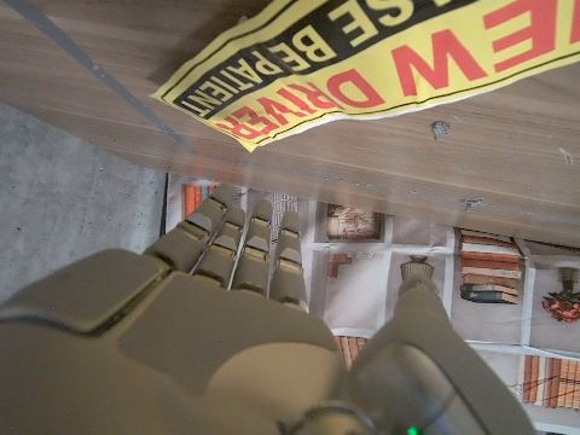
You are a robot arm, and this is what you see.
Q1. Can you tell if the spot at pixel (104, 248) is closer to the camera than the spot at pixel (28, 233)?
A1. no

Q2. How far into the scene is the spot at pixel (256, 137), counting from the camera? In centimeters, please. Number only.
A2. 24.9

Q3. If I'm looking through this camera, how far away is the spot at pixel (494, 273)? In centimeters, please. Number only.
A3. 63.5

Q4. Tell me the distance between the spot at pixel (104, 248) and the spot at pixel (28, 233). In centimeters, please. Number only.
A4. 17.5

